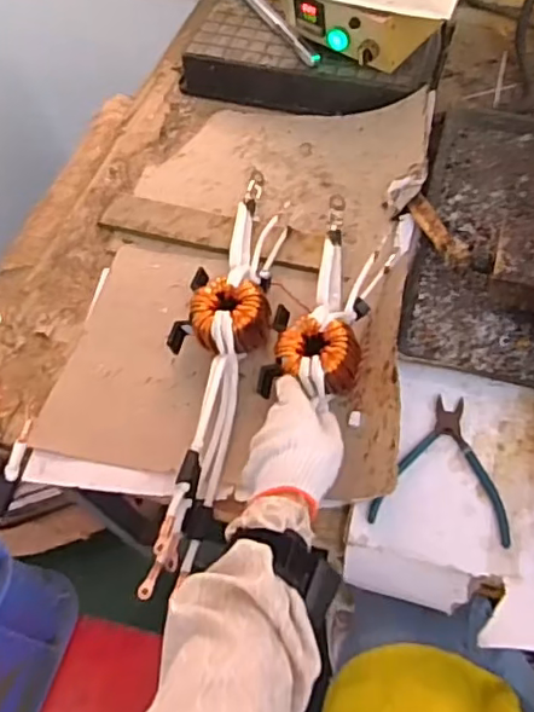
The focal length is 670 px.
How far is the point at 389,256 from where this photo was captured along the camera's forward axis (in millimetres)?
780

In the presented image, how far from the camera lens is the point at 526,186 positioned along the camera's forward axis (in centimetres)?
81.0

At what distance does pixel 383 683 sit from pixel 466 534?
0.477ft

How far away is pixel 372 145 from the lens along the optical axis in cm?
86.6

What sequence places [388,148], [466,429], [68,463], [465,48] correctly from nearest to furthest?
[466,429] → [68,463] → [388,148] → [465,48]

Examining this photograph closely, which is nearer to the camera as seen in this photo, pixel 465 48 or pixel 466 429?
pixel 466 429

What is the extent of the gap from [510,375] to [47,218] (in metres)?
0.60

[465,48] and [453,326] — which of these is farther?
[465,48]

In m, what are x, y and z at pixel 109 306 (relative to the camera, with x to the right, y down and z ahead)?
(-0.181, -0.066, 0.839)

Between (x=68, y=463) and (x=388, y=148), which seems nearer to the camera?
(x=68, y=463)

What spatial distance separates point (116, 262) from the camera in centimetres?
86.2

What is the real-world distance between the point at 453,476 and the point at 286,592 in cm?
23.0

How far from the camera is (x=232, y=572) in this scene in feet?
1.60

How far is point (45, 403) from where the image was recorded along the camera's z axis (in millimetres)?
771

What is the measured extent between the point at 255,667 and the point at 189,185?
2.148ft

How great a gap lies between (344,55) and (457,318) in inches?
16.88

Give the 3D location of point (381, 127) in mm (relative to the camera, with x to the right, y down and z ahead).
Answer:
(158, -314, 872)

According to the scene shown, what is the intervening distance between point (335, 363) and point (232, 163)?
386mm

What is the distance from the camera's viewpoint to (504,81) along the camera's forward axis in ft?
3.02

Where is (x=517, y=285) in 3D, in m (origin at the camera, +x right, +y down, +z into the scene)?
(0.260, -0.074, 0.659)

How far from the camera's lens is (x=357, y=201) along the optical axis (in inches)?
33.38

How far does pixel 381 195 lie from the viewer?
82.9 cm

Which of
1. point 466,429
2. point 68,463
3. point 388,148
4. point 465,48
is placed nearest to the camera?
point 466,429
